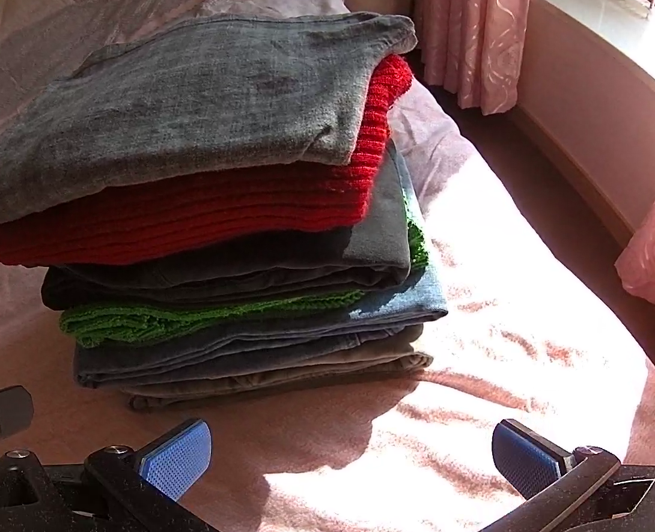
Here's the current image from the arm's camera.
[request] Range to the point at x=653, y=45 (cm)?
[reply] Around 76.8 cm
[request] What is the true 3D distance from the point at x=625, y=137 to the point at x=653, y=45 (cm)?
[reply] Around 26.3 cm
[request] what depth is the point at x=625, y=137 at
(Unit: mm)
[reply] Around 863 mm
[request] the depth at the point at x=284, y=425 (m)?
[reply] Around 0.333 m
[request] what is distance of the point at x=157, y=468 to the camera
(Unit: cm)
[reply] Around 9.0 cm
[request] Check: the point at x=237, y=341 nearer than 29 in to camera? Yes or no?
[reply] Yes
